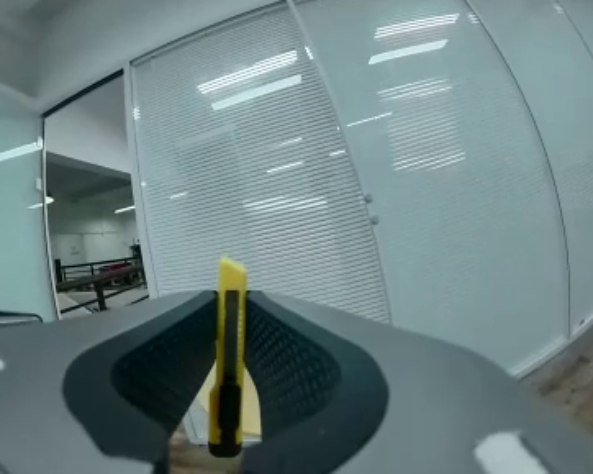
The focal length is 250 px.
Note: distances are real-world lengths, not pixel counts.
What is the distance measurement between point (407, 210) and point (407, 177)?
152 millimetres

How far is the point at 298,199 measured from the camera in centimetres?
119.4

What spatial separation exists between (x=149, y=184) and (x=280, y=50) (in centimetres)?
108.1

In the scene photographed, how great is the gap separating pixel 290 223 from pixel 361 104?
2.262 feet

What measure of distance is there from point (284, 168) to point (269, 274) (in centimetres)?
52.3

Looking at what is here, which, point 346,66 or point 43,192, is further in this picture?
point 43,192

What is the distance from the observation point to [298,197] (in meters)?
1.193

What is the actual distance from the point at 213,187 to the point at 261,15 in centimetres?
109.5

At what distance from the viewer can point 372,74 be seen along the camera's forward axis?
1.116 metres

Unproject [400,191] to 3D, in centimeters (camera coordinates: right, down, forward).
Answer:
(49.6, -19.7, 116.8)

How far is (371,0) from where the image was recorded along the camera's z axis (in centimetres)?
106.4

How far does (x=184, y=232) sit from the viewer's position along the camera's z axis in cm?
122.2

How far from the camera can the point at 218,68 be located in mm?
1134

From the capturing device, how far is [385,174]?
1161 millimetres

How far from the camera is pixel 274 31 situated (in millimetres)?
1105

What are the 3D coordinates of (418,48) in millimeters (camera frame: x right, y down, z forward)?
(737, -959, 1094)

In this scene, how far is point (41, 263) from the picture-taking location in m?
1.254

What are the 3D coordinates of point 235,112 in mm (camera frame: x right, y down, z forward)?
(-307, -652, 1162)

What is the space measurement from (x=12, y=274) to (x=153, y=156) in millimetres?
1329

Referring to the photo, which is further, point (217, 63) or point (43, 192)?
point (43, 192)
